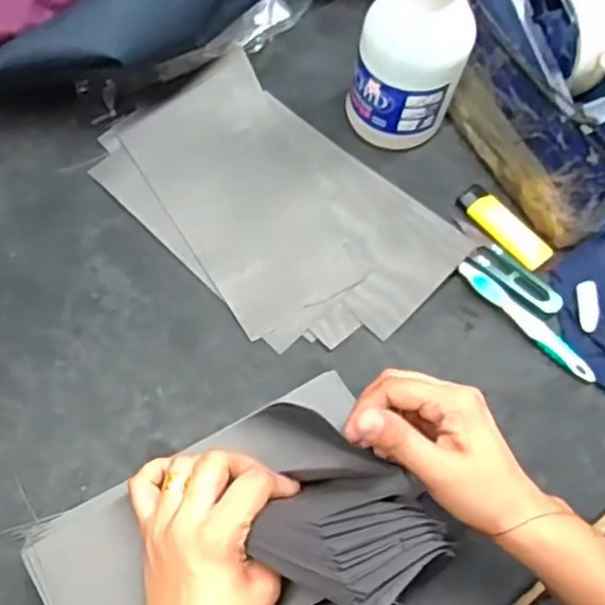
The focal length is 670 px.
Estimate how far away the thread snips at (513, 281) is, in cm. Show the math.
Edges: (474, 249), (559, 311)
Physical size ≈ 7.9 cm
Apparent size = √((559 − 474)² + (311 − 249)²) = 105 px
Depth = focal length × physical size ÷ apparent size = 670 × 7.9 ÷ 105 = 50.4 cm
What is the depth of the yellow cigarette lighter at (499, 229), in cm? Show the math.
Edges: (464, 192), (544, 264)
Physical size ≈ 8.2 cm
Apparent size = √((544 − 464)² + (264 − 192)²) = 108 px
Depth = focal length × physical size ÷ apparent size = 670 × 8.2 ÷ 108 = 50.9 cm
